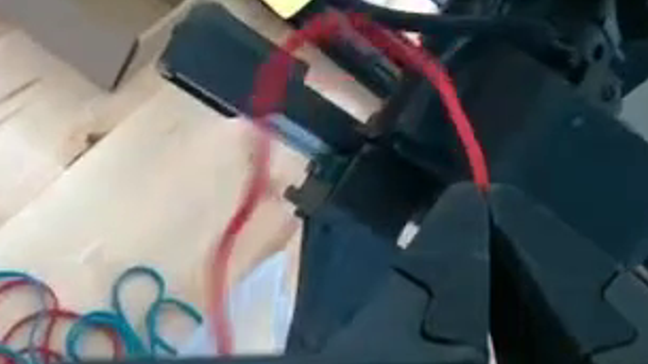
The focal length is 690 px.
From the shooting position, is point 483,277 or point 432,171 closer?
point 483,277

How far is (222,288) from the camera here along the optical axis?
430 mm

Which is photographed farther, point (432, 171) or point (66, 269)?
point (66, 269)

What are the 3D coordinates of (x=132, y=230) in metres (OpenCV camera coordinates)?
(-0.108, 0.026, 0.423)

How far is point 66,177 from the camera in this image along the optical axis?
42.0cm

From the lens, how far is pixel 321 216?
7.61 inches

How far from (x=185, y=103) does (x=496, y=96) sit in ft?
1.173

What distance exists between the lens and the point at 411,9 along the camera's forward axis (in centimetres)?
69.1

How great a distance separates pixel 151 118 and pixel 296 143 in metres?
0.287

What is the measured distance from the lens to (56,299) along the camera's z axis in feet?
1.259

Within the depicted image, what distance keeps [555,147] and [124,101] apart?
0.371 m

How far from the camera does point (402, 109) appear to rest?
0.191m

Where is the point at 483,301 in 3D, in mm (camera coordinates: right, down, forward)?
(16, 12, 68)

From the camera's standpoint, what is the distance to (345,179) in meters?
0.192

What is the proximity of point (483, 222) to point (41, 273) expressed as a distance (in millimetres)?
344

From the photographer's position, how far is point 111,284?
1.316ft
